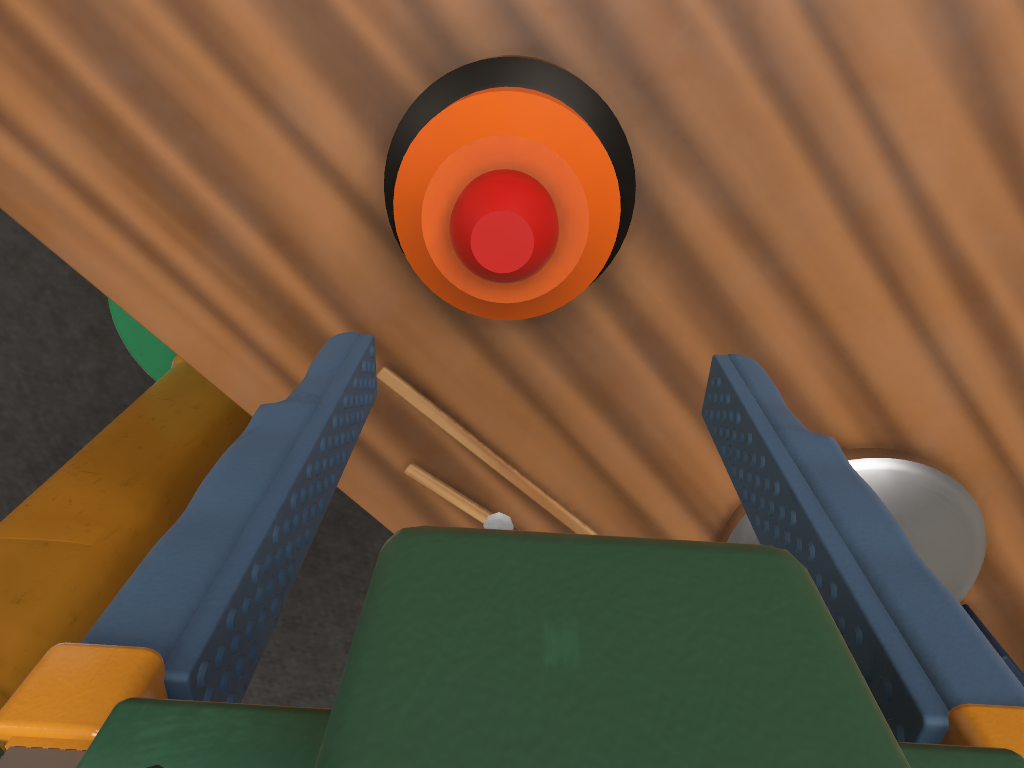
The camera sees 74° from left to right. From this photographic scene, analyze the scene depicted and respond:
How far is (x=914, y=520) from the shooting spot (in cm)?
45.1

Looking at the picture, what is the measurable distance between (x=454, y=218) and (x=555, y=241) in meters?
0.041

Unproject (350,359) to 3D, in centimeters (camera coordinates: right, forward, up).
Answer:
(-3.6, 15.1, 0.5)

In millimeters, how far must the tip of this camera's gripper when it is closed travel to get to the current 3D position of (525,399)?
270

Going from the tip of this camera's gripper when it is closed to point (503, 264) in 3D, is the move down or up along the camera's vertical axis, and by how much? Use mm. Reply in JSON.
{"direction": "up", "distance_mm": 44}

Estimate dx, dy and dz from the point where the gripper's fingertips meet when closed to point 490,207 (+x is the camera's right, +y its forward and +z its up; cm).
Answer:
(-1.5, 8.6, 6.3)

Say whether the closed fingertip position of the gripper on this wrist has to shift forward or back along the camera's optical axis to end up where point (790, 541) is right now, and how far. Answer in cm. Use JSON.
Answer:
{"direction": "back", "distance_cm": 5.5}

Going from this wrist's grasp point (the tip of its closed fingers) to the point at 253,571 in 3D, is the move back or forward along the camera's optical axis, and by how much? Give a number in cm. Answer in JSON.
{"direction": "back", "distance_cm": 7.5}

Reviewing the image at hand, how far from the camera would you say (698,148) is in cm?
36.8

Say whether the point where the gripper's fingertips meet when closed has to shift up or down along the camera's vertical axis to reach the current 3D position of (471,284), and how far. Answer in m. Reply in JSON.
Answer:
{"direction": "up", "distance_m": 0.041}

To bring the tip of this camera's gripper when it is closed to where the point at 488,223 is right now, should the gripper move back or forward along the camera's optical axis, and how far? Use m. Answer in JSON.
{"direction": "forward", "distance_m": 0.087}

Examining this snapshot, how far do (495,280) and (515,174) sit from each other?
4.2cm

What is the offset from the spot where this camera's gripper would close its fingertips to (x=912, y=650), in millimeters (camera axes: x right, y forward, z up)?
(42, -85, -35)

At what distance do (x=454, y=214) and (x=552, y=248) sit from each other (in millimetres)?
41

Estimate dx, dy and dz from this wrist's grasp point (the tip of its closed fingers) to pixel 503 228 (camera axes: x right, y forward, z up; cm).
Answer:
(-1.0, 8.8, 5.6)

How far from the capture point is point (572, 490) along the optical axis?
469mm

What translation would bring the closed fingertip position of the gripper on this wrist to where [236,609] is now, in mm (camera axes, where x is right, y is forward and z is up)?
(-42, -82, -31)

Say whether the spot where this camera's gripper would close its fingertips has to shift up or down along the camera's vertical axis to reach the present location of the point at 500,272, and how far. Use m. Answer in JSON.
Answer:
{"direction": "up", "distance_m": 0.041}

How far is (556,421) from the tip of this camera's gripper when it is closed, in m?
0.279

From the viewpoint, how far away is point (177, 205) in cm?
38.9
